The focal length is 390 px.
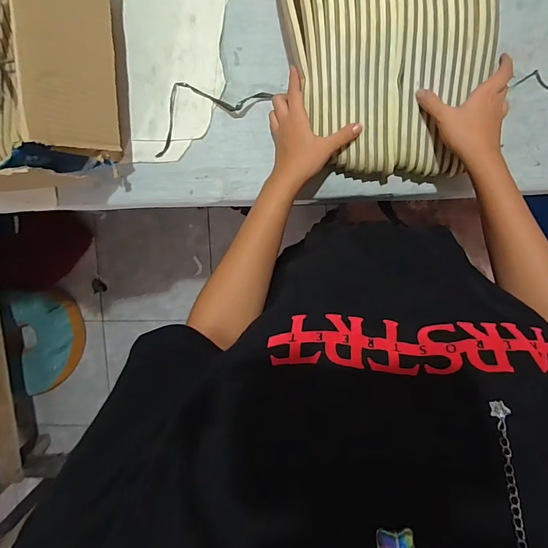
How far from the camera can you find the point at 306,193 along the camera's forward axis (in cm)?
53.2

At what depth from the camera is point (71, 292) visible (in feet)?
4.605

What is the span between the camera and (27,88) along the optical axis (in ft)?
1.284

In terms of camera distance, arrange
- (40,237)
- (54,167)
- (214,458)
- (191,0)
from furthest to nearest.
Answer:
(40,237), (191,0), (54,167), (214,458)

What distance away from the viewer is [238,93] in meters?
0.520

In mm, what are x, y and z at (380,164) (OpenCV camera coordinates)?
(136, -141, 472)

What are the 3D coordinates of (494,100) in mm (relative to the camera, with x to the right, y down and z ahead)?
(248, -195, 397)

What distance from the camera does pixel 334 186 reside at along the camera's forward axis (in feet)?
1.715

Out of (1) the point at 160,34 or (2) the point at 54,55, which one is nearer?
(2) the point at 54,55

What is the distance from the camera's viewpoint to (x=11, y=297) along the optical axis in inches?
51.84

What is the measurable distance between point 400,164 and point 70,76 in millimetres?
393

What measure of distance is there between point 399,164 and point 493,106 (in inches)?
4.83

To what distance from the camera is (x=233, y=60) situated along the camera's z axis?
1.677 ft

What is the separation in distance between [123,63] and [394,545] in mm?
604

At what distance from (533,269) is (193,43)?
19.70 inches

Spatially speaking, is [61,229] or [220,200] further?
[61,229]

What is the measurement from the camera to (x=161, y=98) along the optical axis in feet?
1.746

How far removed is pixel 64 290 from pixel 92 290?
0.271ft

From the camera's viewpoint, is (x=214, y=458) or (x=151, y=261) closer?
(x=214, y=458)

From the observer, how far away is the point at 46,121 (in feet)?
1.354

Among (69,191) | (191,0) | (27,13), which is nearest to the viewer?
(27,13)

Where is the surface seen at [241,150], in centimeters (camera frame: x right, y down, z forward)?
(-4.3, -17.6, 53.7)

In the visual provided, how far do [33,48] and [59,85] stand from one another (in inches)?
1.54
